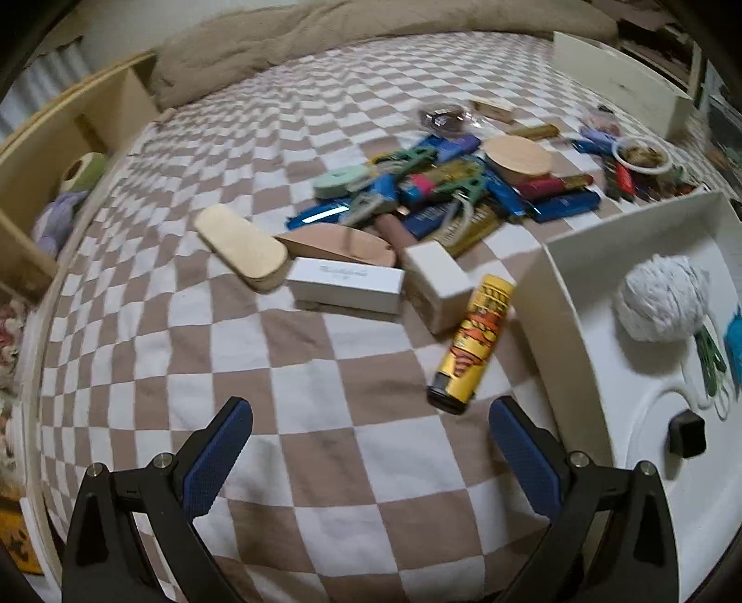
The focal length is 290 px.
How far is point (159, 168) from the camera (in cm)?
35.3
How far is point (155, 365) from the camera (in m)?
0.16
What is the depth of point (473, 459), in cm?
11.3
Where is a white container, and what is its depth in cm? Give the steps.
Location: (323, 281)
Opposite edges: (341, 306), (347, 262)
Span in pixels = √((347 - 341)² + (306 - 262)²) = 44 px
Physical span ≈ 2.5 cm
Distance = focal length · physical span / span in pixels = 290 · 2.5 / 44 = 16.5 cm
